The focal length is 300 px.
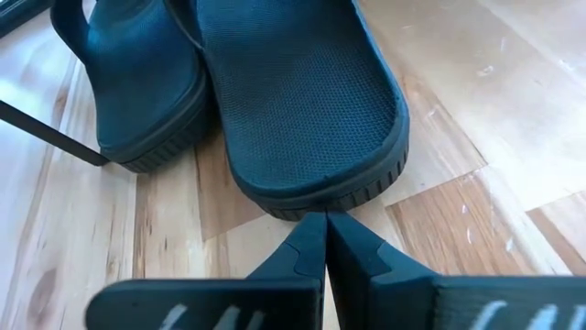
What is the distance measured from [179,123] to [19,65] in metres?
0.35

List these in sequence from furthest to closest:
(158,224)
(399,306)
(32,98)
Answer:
(32,98), (158,224), (399,306)

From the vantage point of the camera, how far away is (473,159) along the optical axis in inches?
4.76

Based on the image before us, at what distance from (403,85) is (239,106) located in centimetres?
8.2

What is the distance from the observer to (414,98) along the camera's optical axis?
14.4 cm

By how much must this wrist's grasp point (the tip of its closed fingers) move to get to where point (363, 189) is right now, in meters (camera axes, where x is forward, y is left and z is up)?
(0.001, -0.014, 0.010)

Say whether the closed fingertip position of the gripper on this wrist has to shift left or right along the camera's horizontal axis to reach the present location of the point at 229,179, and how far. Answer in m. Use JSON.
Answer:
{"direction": "left", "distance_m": 0.047}

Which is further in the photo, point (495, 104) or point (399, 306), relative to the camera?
point (495, 104)

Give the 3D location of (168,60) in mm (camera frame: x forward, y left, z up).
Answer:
(175, 76, 62)

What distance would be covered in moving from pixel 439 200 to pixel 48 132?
20.7 centimetres

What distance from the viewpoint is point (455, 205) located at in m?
0.12

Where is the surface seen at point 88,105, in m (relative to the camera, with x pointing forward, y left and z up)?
(0.253, 0.179, 0.051)

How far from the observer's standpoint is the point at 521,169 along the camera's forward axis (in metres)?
0.11

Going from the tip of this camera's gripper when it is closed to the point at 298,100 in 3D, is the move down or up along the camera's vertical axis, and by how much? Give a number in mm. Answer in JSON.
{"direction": "up", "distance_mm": 47}

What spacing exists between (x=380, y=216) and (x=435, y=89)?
2.70 inches

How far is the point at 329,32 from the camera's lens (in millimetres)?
142

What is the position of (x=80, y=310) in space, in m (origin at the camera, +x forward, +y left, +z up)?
(0.155, 0.114, -0.076)

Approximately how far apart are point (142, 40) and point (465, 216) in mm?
212

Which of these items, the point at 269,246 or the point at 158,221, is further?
the point at 158,221

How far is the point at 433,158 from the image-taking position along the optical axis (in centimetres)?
12.7

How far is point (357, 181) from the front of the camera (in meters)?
0.11

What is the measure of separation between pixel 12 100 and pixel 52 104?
8.3cm

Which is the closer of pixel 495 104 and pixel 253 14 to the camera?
pixel 495 104

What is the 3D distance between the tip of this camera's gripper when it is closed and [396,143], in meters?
0.04

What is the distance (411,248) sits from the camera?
11.4cm

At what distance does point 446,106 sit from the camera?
13.6 centimetres

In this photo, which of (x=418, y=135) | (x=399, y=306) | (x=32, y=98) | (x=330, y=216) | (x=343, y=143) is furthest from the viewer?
(x=32, y=98)
